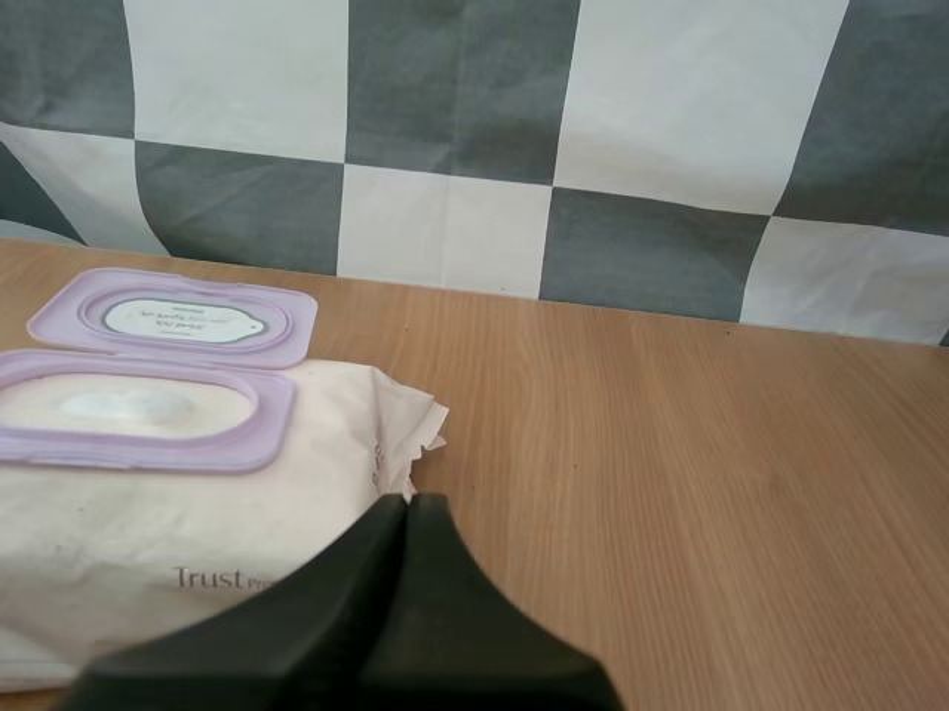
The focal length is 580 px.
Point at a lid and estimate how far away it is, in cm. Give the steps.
Location: (169, 317)
Opposite edges: (49, 301), (310, 335)
Size in pixels = √((310 - 49)² + (335 - 301)²) = 263 px
Real size ≈ 11.0 cm
Depth = focal length · real size / size in pixels = 580 · 11.0 / 263 = 24.3 cm
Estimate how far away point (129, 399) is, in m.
0.20
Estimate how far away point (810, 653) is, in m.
0.23
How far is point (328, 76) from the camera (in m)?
0.40
